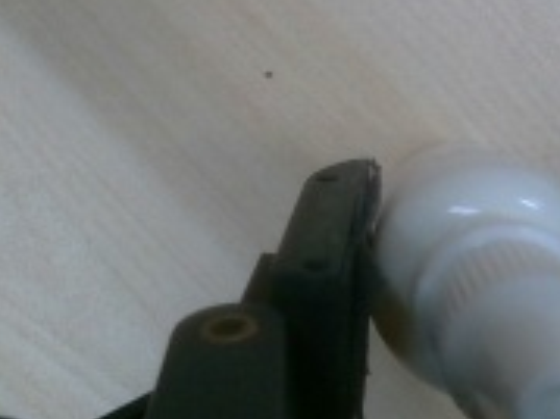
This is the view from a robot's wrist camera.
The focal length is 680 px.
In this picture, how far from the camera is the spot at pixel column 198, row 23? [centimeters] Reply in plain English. Somewhere near 13.7 centimeters.
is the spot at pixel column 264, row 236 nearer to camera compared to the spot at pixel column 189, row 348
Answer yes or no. no
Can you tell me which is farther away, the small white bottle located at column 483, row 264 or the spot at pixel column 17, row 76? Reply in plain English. The more distant is the spot at pixel column 17, row 76.
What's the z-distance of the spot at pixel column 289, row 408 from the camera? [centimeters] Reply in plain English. Depth: 6.5 centimeters.
